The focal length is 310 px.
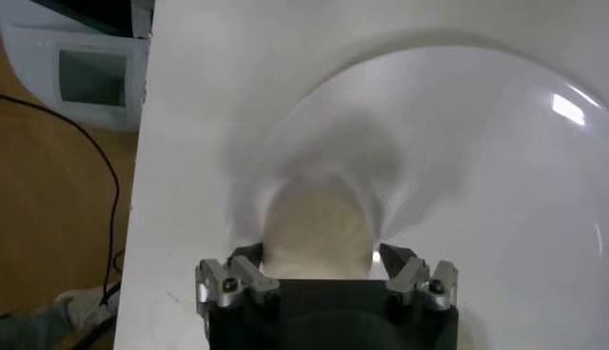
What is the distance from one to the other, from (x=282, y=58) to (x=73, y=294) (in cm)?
118.0

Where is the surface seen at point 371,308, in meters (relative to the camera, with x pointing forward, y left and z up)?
(0.142, -0.029, -0.060)

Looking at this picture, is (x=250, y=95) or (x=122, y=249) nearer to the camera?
(x=250, y=95)

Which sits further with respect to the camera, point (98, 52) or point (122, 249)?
point (122, 249)

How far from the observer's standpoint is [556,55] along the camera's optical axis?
9.34 inches

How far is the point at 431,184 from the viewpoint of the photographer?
0.24 metres

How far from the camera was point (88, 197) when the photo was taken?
3.292 feet

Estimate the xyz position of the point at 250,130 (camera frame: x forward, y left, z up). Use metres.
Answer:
(0.246, 0.045, 0.036)

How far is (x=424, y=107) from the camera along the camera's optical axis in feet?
0.75

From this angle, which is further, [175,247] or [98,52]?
[98,52]

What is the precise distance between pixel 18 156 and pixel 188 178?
113.5 cm

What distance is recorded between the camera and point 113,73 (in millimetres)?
756

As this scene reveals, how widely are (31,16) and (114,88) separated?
25.4cm

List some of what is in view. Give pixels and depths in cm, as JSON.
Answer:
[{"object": "floor", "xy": [87, 180], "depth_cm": 100.1}, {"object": "white plate", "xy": [475, 162], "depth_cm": 23.6}]

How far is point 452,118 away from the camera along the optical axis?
0.23m

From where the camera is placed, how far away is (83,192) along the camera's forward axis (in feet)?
3.29

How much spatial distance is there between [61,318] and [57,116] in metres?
0.64

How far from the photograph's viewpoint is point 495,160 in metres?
0.23
